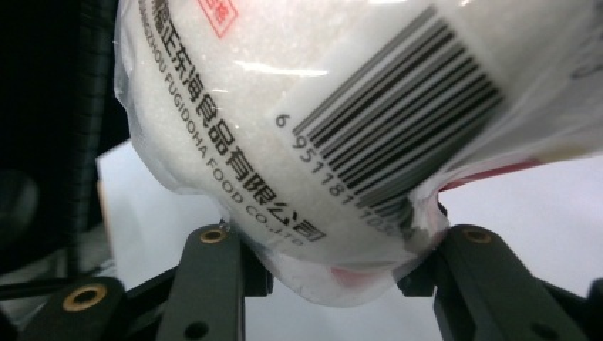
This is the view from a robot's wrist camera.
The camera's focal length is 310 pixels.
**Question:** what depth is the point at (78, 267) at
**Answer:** Roughly 1105 mm.

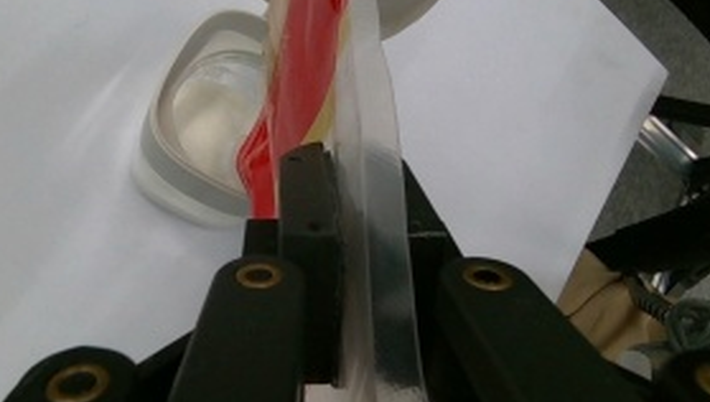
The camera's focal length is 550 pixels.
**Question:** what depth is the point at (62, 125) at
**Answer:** Roughly 277 mm.

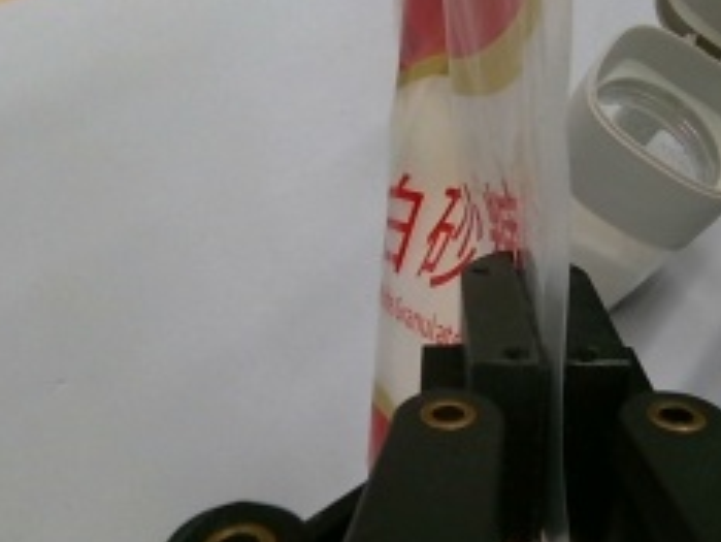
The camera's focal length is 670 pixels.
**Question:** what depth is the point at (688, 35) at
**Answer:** Roughly 267 mm.

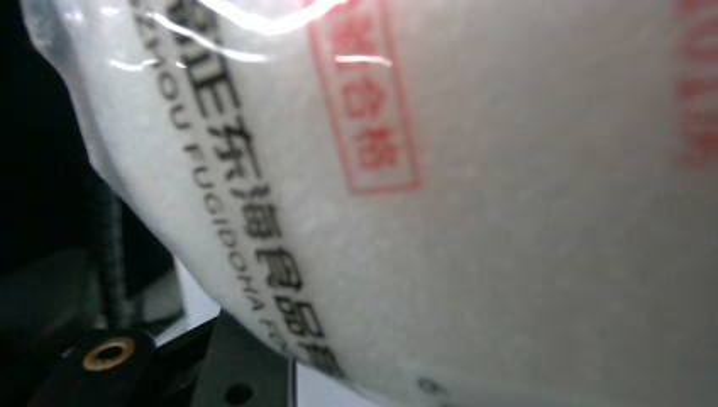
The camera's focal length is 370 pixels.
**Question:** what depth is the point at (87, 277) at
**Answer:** Roughly 253 mm.

